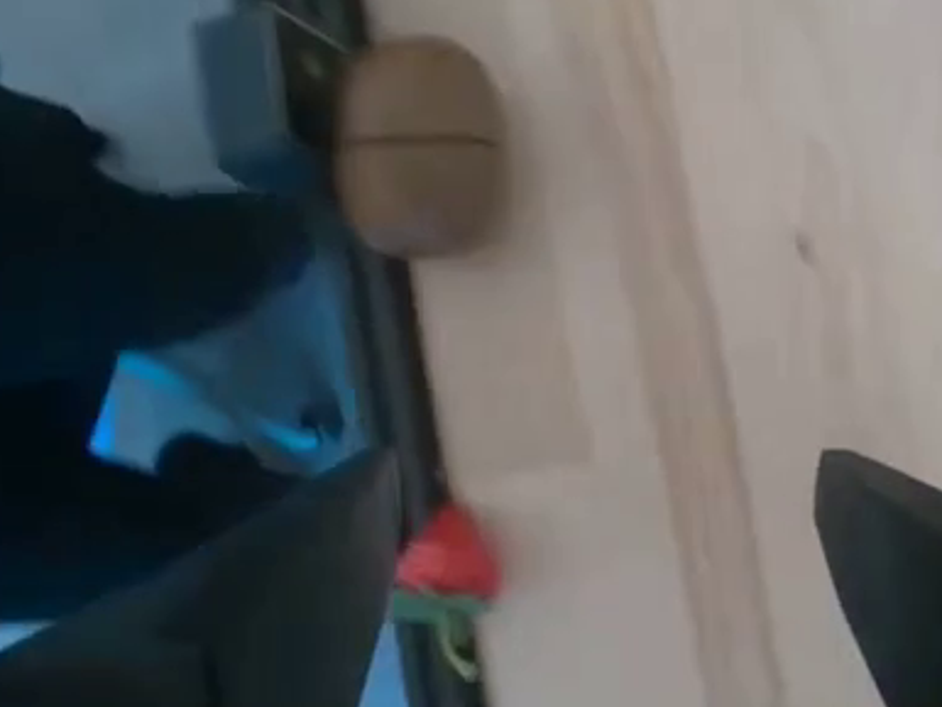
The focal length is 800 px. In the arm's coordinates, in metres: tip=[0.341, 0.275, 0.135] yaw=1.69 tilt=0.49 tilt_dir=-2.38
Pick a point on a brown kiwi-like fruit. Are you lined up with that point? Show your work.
Brown kiwi-like fruit: pixel (417, 152)
Spot straight below the gripper: (730, 432)
Error right in the picture ~ -0.079 m
Error up in the picture ~ 0.080 m
Picture right, in the arm's axes = (cos(yaw), sin(yaw)) = (cos(1.69), sin(1.69)) = (-0.119, 0.993)
Picture up, in the arm's axes = (-sin(yaw), cos(yaw)) = (-0.993, -0.119)
Move = error right * picture right + error up * picture up = -0.079 * (-0.119, 0.993) + 0.080 * (-0.993, -0.119) = (-0.070, -0.088) m
Target = tip + move = (0.341, 0.275) + (-0.070, -0.088) = (0.271, 0.187) m
Length of the move = sqrt((-0.070)**2 + (-0.088)**2) = 0.112 m
Lined up (within 0.02 m)? 0.112 >= 0.02, so no
